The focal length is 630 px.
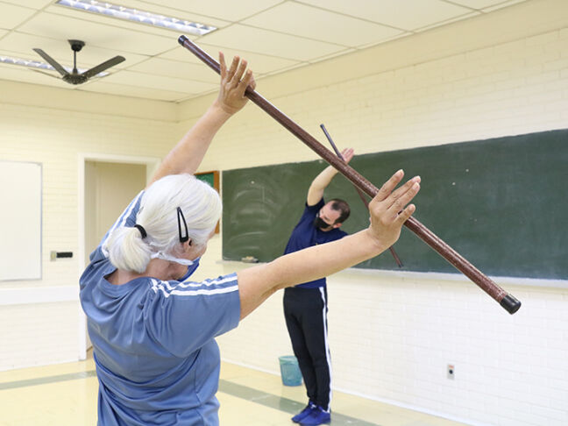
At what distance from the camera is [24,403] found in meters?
5.29

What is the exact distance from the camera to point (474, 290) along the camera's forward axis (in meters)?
4.63

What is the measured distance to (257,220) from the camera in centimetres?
654

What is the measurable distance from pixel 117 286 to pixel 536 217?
3.53 meters

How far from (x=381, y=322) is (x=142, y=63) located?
3.17 metres

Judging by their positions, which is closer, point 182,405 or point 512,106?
point 182,405

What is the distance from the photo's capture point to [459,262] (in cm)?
127

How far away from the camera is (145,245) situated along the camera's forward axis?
139 centimetres

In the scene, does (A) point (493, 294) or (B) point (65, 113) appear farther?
(B) point (65, 113)

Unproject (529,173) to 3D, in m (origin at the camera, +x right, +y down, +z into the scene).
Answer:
(1.66, -0.27, 4.34)

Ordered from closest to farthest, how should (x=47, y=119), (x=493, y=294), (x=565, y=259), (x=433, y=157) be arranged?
(x=493, y=294)
(x=565, y=259)
(x=433, y=157)
(x=47, y=119)

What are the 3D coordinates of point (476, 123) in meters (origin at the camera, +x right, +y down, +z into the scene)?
(1.41, -0.66, 4.67)

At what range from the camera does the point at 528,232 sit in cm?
434

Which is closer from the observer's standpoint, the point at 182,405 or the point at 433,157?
the point at 182,405

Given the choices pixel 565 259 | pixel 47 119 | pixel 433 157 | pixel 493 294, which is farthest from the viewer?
pixel 47 119

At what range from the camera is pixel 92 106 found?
23.3 feet

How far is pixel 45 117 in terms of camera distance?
6.81m

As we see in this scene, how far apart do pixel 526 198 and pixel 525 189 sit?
0.06 m

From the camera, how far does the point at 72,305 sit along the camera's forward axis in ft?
22.7

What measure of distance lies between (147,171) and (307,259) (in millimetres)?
6810

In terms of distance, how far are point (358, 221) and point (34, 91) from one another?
3779mm

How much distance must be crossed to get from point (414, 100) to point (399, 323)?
70.7 inches

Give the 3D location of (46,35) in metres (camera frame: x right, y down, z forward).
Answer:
(-1.87, -1.40, 4.96)
